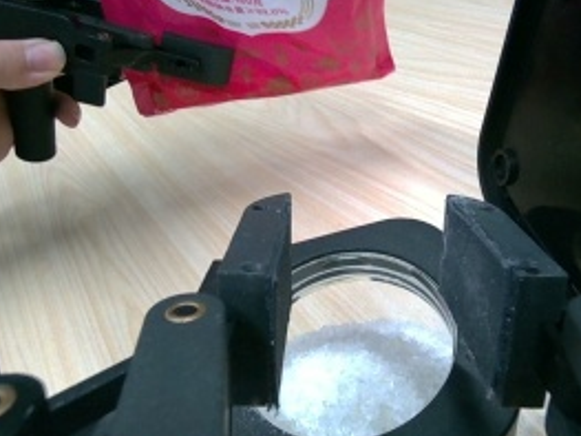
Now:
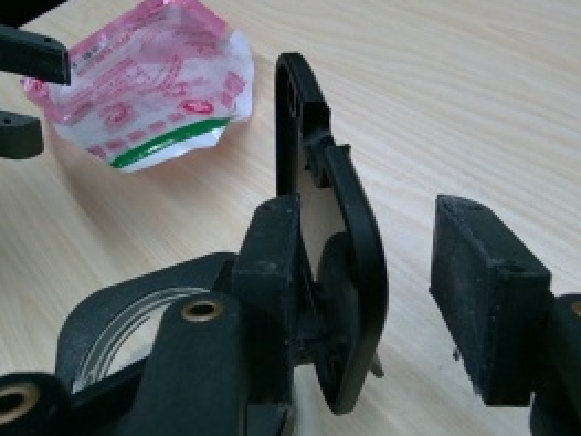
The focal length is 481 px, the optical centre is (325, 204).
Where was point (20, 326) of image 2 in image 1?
[115, 317]
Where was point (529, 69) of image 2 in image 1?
out of view
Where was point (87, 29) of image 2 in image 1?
hidden
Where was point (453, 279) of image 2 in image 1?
on the gripper
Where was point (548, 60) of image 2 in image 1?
out of view
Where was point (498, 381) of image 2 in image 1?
on the gripper
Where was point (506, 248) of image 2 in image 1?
on the gripper
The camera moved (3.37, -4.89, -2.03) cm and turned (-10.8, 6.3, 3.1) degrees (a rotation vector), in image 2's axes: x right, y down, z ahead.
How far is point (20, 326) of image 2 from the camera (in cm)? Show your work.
Same point in image 1: (115, 317)
Lens distortion: small
With the camera's turn undone = (115, 317) rotated by (10.8, -6.3, -3.1) degrees = (60, 241)
Disparity in y = 241 - 326 = -85 px
Pixels from centre = 241 - 204 = 37 px
Depth = (focal length * move down - pixels from centre * move ahead) / disparity = (481 * (-4.89) - 37 * (-2.03)) / (-85) = (-2352.09 - (-75.11)) / (-85) = -2276.98 / (-85) = 26.8 cm
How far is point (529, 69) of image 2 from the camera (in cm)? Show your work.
Same point in image 1: out of view, so can't triangulate
Estimated depth: about 32.5 cm
